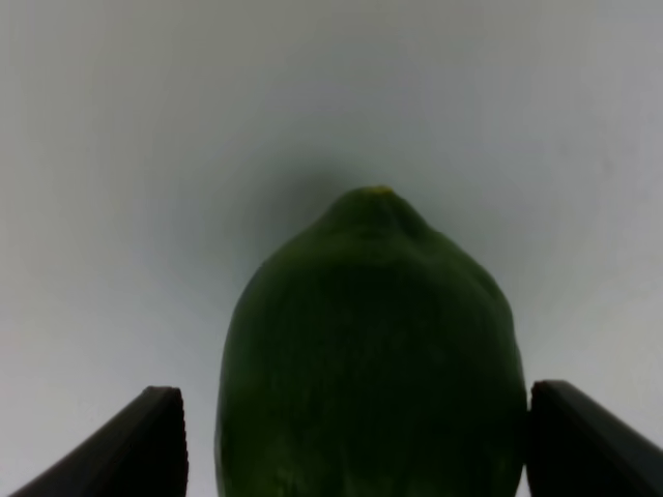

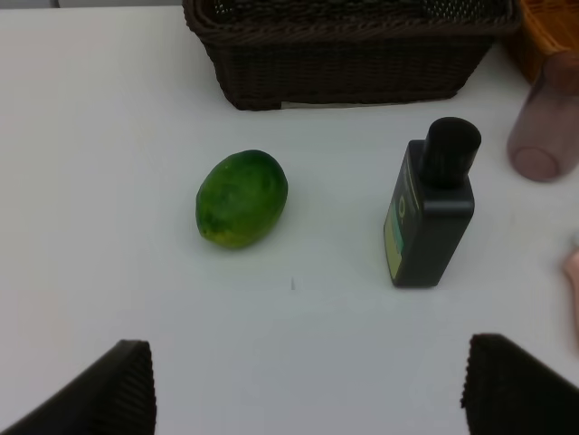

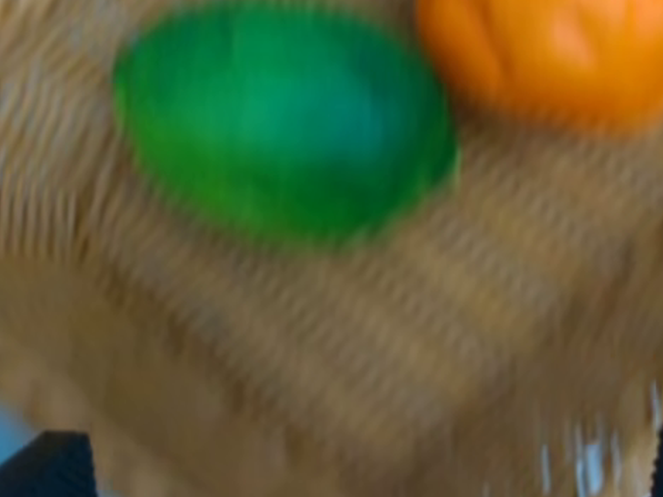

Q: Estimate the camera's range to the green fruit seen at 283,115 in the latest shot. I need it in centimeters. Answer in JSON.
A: {"answer_cm": 20.1}
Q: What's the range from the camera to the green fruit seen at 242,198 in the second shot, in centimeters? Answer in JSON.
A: {"answer_cm": 39.2}
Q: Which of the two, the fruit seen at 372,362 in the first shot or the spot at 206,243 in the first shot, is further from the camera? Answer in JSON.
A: {"answer": "spot at 206,243 in the first shot"}
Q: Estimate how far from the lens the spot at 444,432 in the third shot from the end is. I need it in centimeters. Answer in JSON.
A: {"answer_cm": 9.2}
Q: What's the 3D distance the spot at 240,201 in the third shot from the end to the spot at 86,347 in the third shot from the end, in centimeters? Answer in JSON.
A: {"answer_cm": 5.3}
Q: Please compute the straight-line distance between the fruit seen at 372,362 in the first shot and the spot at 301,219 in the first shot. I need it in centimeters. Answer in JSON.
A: {"answer_cm": 5.8}
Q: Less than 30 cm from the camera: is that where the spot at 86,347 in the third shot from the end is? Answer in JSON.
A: {"answer": true}
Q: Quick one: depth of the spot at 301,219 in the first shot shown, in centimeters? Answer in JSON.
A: {"answer_cm": 14.3}
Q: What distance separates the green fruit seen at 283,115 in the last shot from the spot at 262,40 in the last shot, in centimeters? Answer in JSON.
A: {"answer_cm": 2.0}
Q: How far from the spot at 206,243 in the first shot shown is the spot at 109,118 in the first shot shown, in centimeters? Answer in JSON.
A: {"answer_cm": 3.4}
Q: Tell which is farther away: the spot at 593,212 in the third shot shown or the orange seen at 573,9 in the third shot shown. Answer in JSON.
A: {"answer": "spot at 593,212 in the third shot shown"}
